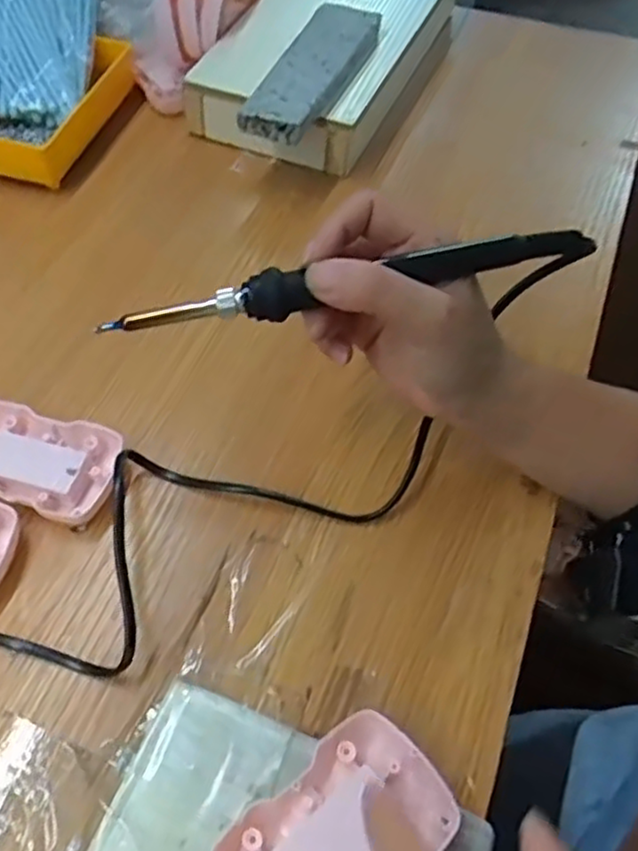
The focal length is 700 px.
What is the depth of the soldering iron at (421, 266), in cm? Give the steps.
Edge pixels: (101, 325), (584, 256)
Real span across the view ≈ 21.4 cm
Apparent span = √((584 - 101)² + (325 - 256)²) = 488 px
Depth = focal length · real span / apparent span = 700 · 21.4 / 488 = 30.7 cm
